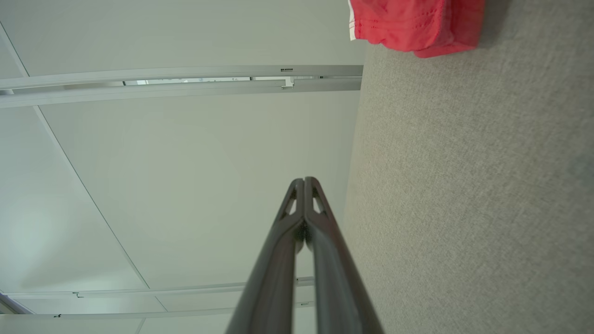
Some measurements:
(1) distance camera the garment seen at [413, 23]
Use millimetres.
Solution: That's 128 millimetres.
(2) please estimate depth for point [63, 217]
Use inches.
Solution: I'd say 32 inches.
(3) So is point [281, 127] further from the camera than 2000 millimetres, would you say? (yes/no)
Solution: No.
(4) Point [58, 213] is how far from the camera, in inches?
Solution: About 32 inches from the camera.
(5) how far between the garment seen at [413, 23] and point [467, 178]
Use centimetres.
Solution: I'd say 11 centimetres.
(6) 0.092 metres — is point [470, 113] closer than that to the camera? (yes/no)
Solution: No.
